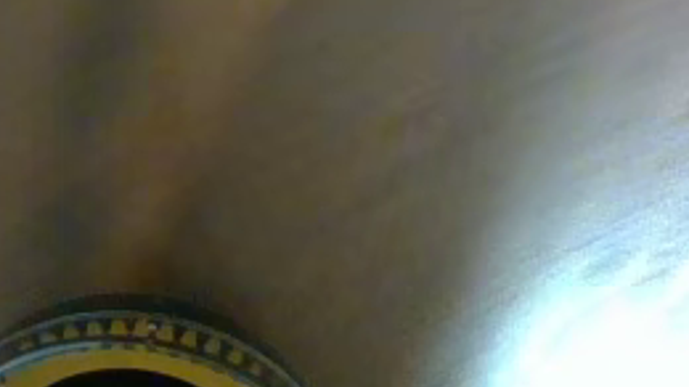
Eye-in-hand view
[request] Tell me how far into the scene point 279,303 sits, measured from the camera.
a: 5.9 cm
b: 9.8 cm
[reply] b
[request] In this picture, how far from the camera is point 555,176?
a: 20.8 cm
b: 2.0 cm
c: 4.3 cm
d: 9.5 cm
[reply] d
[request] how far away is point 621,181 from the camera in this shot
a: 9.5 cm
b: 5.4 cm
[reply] a
